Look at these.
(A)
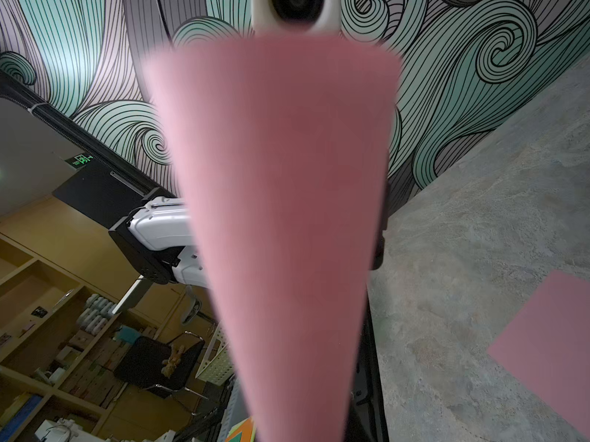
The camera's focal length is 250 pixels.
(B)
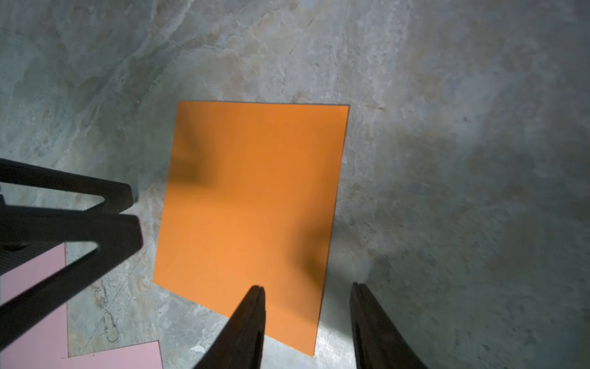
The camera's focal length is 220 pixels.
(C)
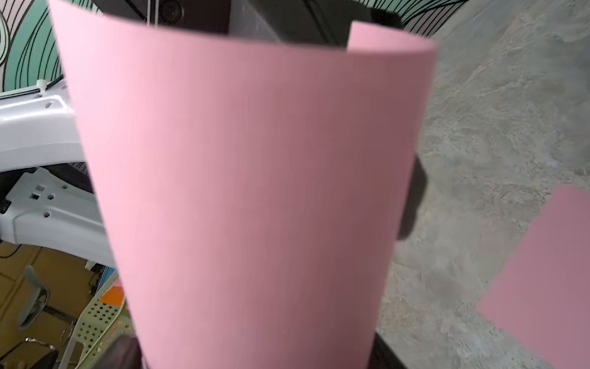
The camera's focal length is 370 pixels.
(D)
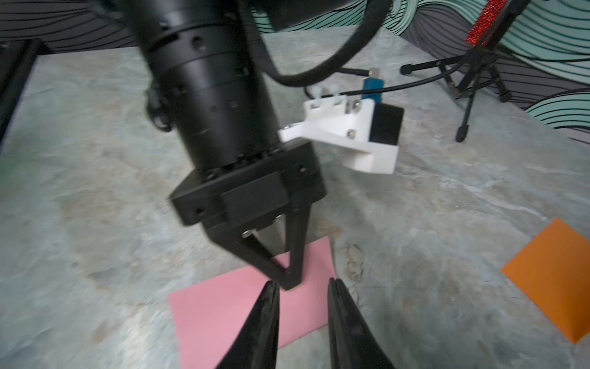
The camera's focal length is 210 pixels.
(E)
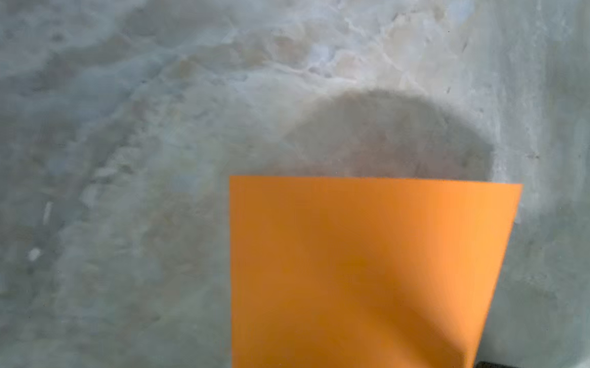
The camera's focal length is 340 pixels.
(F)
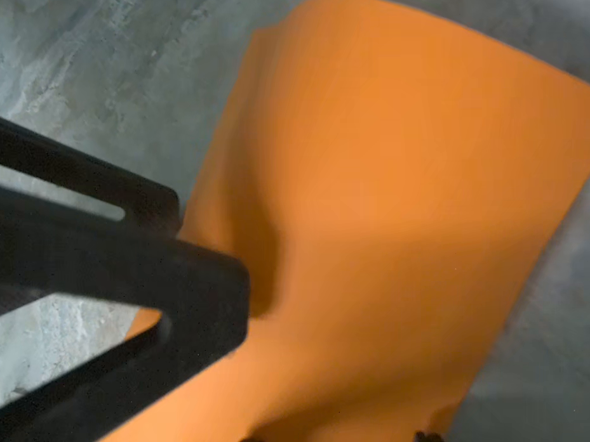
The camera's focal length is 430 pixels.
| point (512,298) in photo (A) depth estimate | 28.8 centimeters. |
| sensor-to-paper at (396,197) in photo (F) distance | 9.6 centimeters. |
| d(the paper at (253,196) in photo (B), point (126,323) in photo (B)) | 12.9 centimeters. |
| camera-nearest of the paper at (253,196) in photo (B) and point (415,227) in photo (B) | Point (415,227) in photo (B). |
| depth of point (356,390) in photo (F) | 9.9 centimeters. |
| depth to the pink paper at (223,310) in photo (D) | 15.1 centimeters. |
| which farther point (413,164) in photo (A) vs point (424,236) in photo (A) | Point (413,164) in photo (A). |
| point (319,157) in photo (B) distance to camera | 11.3 centimeters. |
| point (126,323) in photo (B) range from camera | 15.8 centimeters. |
